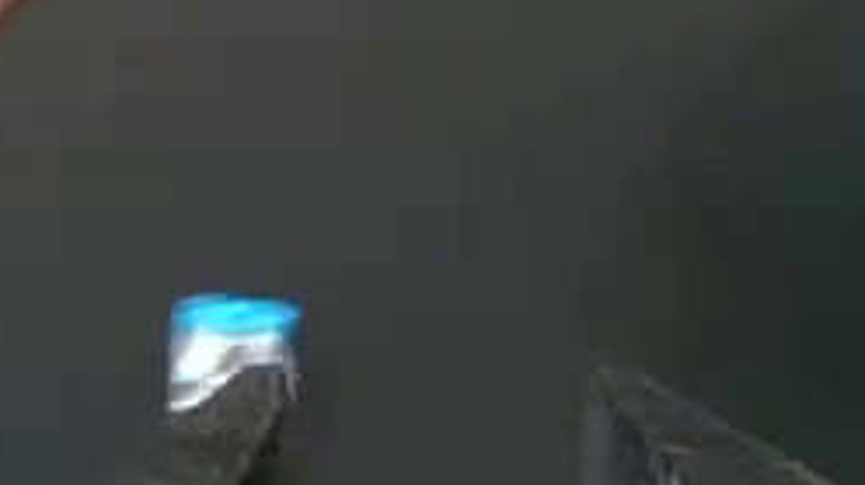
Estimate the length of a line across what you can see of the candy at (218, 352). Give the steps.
True span ≈ 4.0 cm
Opposite edges: (169, 352), (294, 352)
Span in pixels = 294 - 169 = 125 px
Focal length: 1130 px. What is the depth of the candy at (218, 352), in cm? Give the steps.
Distance = focal length × true span / span in pixels = 1130 × 4.0 / 125 = 36.2 cm
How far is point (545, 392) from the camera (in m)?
0.376
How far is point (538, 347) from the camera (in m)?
0.382
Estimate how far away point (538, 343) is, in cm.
38.2
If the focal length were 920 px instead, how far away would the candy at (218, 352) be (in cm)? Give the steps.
Distance = focal length × true span / span in pixels = 920 × 4.0 / 125 = 29.4 cm
